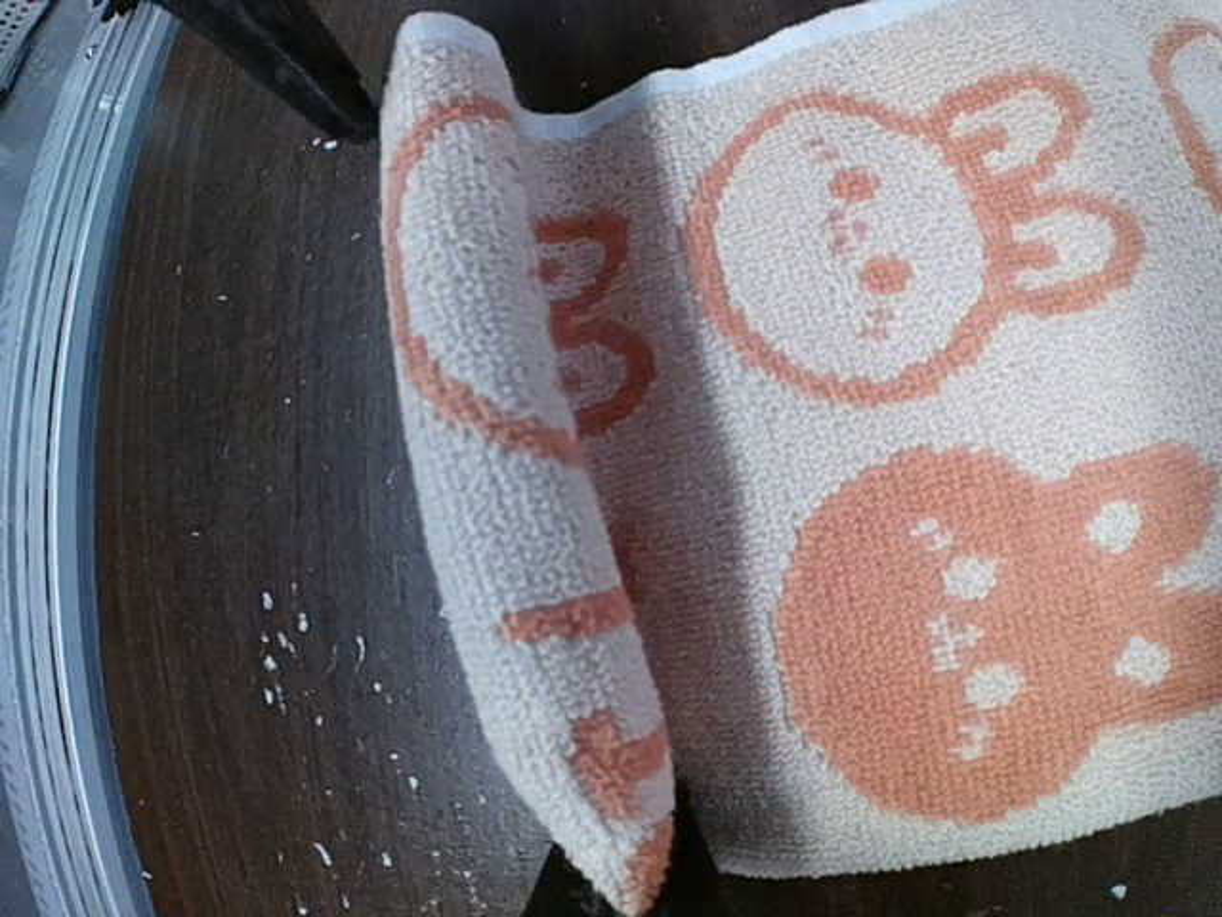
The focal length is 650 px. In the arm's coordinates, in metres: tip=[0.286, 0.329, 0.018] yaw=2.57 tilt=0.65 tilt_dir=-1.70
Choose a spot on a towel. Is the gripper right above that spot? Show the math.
Towel: at (808, 352)
Spot straight below the gripper: (630, 801)
Error right in the picture: about 0.030 m
Error up in the picture: about 0.067 m
Picture right, in the arm's axes = (cos(yaw), sin(yaw)) = (cos(2.57), sin(2.57)) = (-0.841, 0.541)
Picture up, in the arm's axes = (-sin(yaw), cos(yaw)) = (-0.541, -0.841)
Move = error right * picture right + error up * picture up = 0.030 * (-0.841, 0.541) + 0.067 * (-0.541, -0.841) = (-0.061, -0.040) m
New position = tip + move = (0.286, 0.329) + (-0.061, -0.040) = (0.225, 0.289) m
Distance to move = sqrt((-0.061)^2 + (-0.040)^2) = 0.073 m
Lined up (within 0.02 m)? 0.073 >= 0.02, so no
